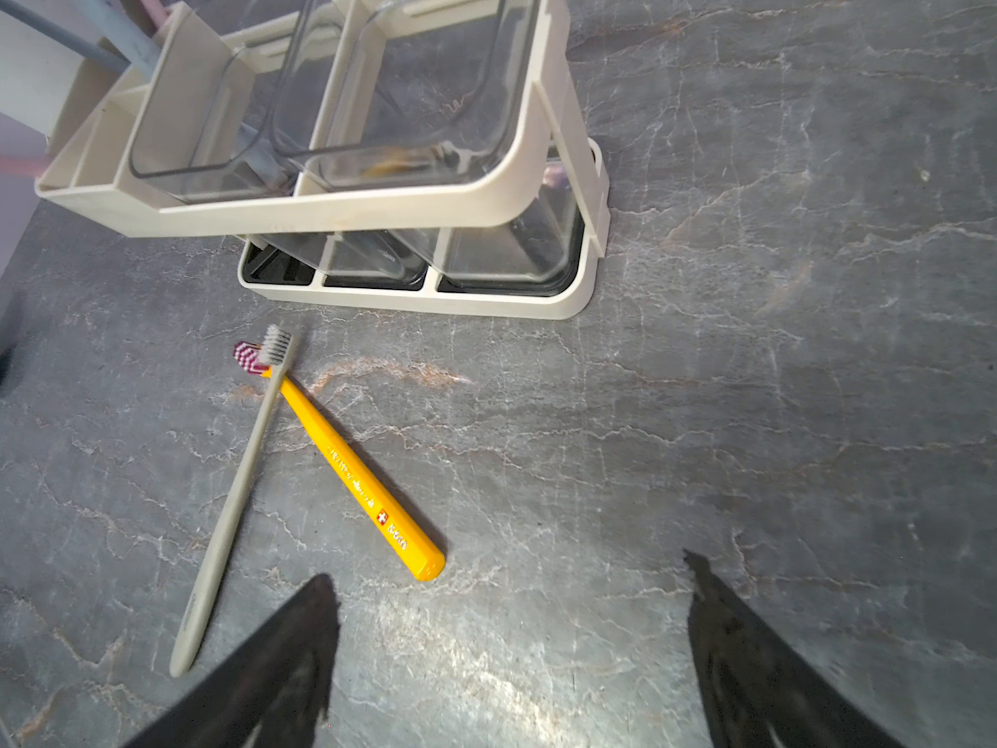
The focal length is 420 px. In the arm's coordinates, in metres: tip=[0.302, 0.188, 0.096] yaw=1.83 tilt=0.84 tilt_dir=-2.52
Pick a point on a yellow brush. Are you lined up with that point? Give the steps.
Yellow brush: at (404, 536)
Where the gripper would land if lowered straight down: (587, 560)
Gap right in the image ≈ -0.082 m
Gap up in the image ≈ 0.006 m
Image right, in the arm's axes = (cos(yaw), sin(yaw)) = (cos(1.83), sin(1.83)) = (-0.256, 0.967)
Image up, in the arm's axes = (-sin(yaw), cos(yaw)) = (-0.967, -0.256)
Move = gap right · image right + gap up · image up = -0.082 · (-0.256, 0.967) + 0.006 · (-0.967, -0.256) = (0.015, -0.081) m
Target = tip + move = (0.302, 0.188) + (0.015, -0.081) = (0.317, 0.107) m
Distance to move = √(0.015² + (-0.081)²) = 0.082 m
Lined up (within 0.02 m)? 0.082 ≥ 0.02, so no
